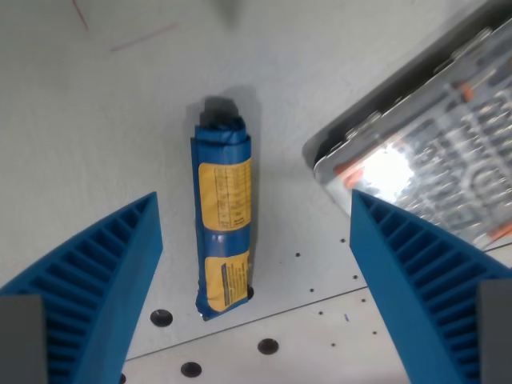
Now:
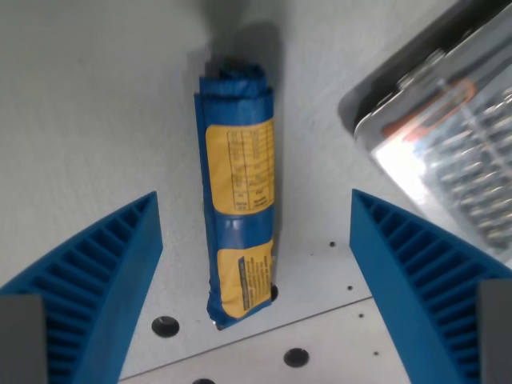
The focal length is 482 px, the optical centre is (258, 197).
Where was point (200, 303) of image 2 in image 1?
[190, 299]
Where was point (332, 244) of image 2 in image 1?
[297, 254]
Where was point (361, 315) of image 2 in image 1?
[320, 313]
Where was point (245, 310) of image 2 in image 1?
[226, 306]
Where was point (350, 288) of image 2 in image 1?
[311, 290]
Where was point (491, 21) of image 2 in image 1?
[415, 92]
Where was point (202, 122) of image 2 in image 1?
[195, 160]
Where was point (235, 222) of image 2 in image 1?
[219, 236]
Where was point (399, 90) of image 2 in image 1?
[347, 139]
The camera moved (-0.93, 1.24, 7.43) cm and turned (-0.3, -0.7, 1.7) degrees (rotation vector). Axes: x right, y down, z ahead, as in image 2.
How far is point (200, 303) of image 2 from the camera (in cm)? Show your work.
Match in image 1: (190, 299)
Lens distortion: small
Corrected for the turn = (190, 299) rotated by (0.3, 0.7, -1.7) degrees = (199, 298)
Parallax in y = 298 − 303 = -5 px, too small to triangulate
Estimated depth ≈ 31.5 cm
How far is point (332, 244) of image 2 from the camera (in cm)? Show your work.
Match in image 1: (297, 254)
Lens distortion: small
Corrected for the turn = (297, 254) rotated by (0.3, 0.7, -1.7) degrees = (305, 250)
Parallax in x = 305 − 332 = -27 px
Pixels from centre = 305 − 258 = 47 px
Depth = (focal length × move right − pixels from centre × move ahead) ÷ parallax = (482 × (-0.93) − 47 × 7.43) ÷ (-27) = (-448.26 − 349.21) ÷ (-27) = -797.47 ÷ (-27) = 29.5 cm
